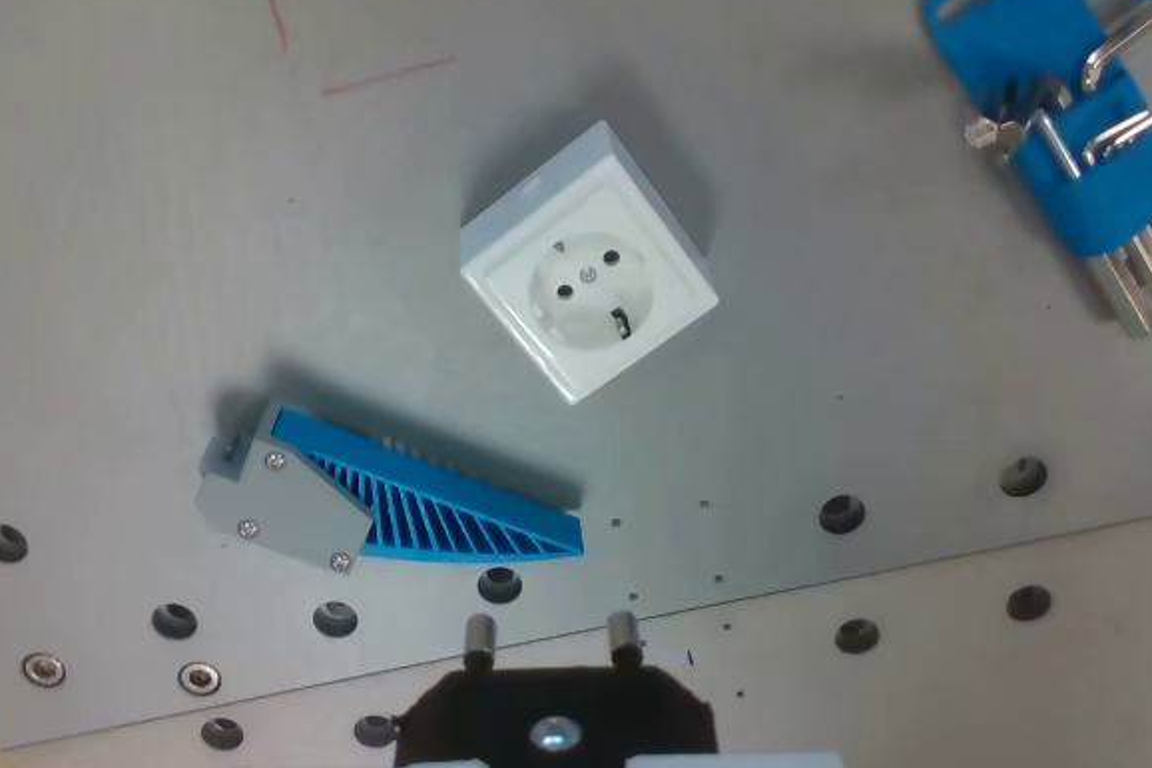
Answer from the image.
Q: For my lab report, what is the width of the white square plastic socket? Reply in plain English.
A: The breadth of the white square plastic socket is about 6.1 cm.
